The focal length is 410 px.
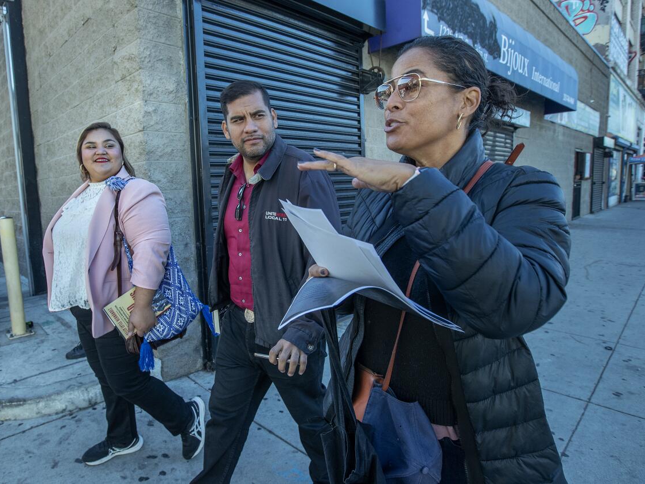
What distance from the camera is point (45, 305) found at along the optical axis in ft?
17.1

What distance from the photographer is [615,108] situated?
19.0 metres

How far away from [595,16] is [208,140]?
19777 millimetres

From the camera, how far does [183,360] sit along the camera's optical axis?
3490 mm

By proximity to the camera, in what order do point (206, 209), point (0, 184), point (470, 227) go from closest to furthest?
1. point (470, 227)
2. point (206, 209)
3. point (0, 184)

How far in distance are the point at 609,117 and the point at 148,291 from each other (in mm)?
21474

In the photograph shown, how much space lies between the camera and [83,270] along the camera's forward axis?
7.42ft

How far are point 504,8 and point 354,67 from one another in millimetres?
5423

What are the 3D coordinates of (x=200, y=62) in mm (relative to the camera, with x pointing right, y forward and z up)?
(-986, 3345, 1448)

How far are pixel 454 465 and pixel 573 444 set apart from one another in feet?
6.40

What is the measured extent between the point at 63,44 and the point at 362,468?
16.4 feet

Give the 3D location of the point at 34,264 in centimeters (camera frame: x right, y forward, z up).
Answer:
(-398, 571, -31)

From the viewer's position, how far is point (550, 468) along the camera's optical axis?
1.13 metres

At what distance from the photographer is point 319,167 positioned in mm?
988

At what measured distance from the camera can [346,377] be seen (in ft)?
4.64

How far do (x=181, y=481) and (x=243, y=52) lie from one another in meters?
3.39

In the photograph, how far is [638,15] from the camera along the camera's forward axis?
2430cm

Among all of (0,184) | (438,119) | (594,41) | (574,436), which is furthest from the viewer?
(594,41)

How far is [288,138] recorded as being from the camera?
4.28 m

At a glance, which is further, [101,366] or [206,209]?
[206,209]

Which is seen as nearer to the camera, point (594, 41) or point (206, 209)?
point (206, 209)

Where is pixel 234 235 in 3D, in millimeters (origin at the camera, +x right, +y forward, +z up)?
(-457, 2158, 36)
